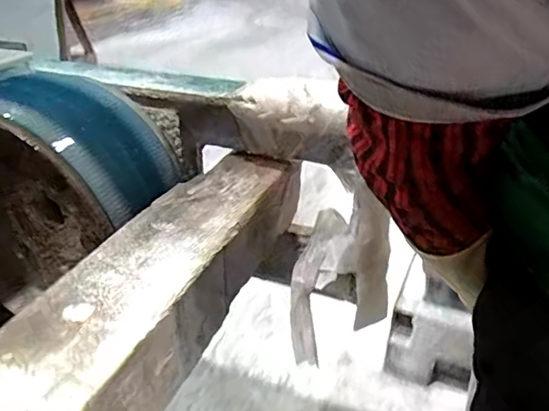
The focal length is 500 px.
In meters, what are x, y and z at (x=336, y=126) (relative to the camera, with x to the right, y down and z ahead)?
(0.059, -0.076, 0.487)

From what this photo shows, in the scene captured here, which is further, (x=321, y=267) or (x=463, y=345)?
(x=463, y=345)

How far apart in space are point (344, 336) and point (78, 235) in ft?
2.31

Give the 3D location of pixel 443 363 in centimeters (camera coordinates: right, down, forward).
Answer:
(34.2, 32.1, 102.4)

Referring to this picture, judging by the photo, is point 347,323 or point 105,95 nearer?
point 105,95

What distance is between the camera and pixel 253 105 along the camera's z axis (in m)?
0.51

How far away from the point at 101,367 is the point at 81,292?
0.07 m

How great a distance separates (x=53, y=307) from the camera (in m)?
0.35

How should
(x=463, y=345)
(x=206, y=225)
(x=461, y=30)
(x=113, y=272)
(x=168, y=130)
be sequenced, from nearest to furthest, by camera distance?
1. (x=461, y=30)
2. (x=113, y=272)
3. (x=206, y=225)
4. (x=168, y=130)
5. (x=463, y=345)

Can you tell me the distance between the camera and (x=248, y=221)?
475mm

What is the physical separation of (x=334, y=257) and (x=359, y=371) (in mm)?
596

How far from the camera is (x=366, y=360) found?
108.2cm

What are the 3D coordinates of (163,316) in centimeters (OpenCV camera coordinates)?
(-7.9, 7.9, 35.5)

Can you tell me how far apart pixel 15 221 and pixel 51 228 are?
0.05 m

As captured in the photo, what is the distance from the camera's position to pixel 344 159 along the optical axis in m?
0.51

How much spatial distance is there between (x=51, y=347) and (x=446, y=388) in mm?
909

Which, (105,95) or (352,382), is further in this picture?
(352,382)

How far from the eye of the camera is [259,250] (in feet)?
1.73

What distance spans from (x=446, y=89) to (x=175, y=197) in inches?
12.61

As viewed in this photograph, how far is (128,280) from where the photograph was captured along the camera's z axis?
38.2 centimetres

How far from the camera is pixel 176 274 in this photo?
0.39 metres

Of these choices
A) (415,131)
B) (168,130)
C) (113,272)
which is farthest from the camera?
(168,130)

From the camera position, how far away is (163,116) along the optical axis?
0.57 metres
